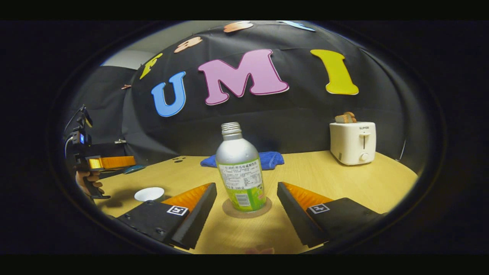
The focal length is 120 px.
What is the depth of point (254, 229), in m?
0.156
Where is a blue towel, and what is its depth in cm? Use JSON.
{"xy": [269, 158], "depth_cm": 45.4}
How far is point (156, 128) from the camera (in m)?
0.600
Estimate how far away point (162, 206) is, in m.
0.069
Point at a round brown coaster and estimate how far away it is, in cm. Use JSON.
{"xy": [264, 209], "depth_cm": 20.9}
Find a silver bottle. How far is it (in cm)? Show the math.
Pixel: (241, 171)
Endpoints: (219, 171), (260, 163)
Apparent size = sqrt((260 - 219)^2 + (171 - 163)^2) = 42 px
Actual size ≈ 6.8 cm
Depth = focal length * actual size / apparent size = 120 * 6.8 / 42 = 19.4 cm
